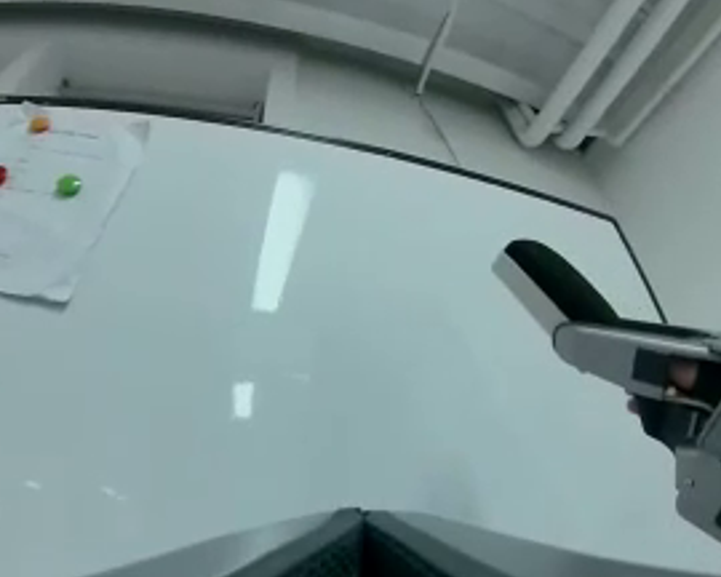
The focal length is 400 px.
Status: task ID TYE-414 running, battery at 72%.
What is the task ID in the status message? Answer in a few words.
The task ID is TYE-414.
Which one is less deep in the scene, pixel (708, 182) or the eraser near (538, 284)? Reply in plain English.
The eraser near (538, 284), it seems.
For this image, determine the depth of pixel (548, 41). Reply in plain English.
Roughly 1.61 meters.
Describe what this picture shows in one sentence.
A gripper holds an eraser with a dark back near a large whiteboard, which has a sheet of paper held up by colored magnets on its left side and white pipes above it.
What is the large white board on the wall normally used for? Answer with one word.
Writing
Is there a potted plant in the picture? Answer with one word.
No
